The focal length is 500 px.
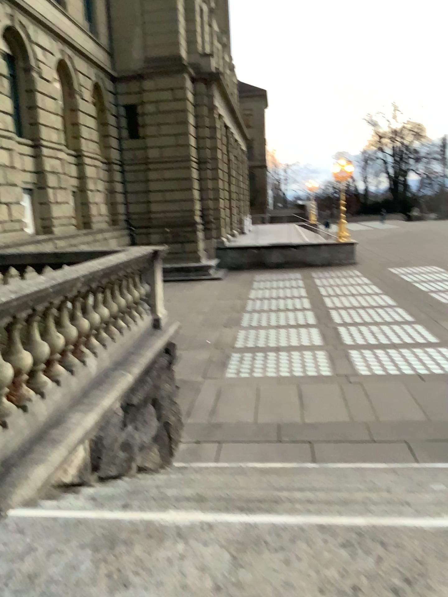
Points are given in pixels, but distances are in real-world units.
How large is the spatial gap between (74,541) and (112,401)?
2.08m

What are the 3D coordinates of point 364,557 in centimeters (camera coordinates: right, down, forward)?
(62, 116, 217)

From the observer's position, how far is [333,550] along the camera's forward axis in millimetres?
2219

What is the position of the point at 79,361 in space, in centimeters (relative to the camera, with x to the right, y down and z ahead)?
(-128, 62, 440)

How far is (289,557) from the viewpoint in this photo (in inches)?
85.9

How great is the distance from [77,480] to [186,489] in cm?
83

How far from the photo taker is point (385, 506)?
337 cm

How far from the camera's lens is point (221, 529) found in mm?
2404

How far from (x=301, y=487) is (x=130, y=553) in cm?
193

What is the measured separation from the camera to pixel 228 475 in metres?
4.26

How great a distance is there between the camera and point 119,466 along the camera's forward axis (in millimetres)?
4539

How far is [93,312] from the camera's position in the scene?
478 centimetres

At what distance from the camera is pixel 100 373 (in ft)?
15.3

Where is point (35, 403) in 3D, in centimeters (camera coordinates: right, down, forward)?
(-136, 80, 357)

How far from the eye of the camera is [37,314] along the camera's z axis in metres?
3.67
